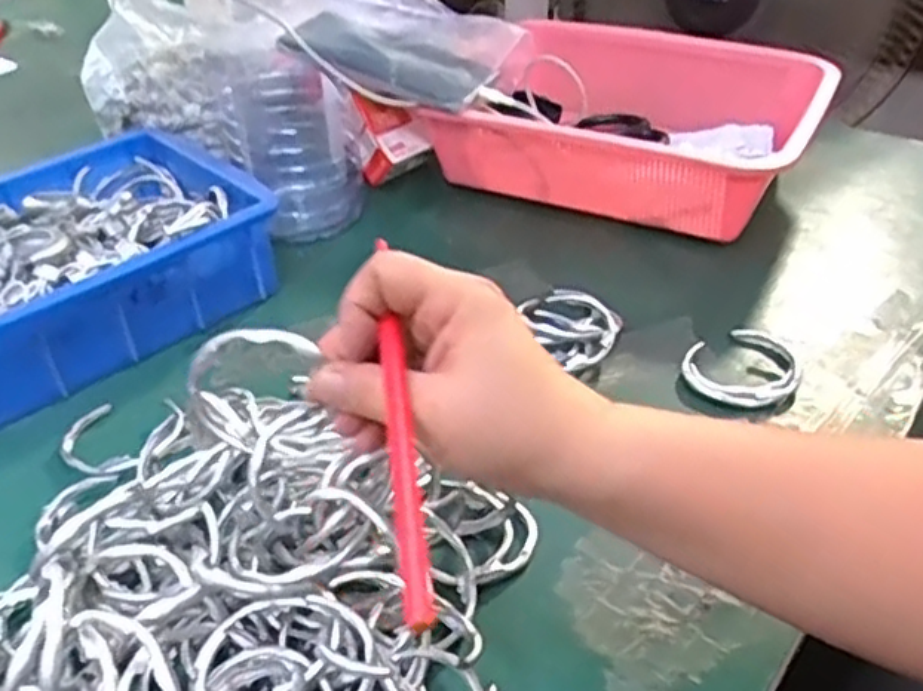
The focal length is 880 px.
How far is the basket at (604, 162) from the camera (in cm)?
70.3
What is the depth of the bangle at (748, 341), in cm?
52.9
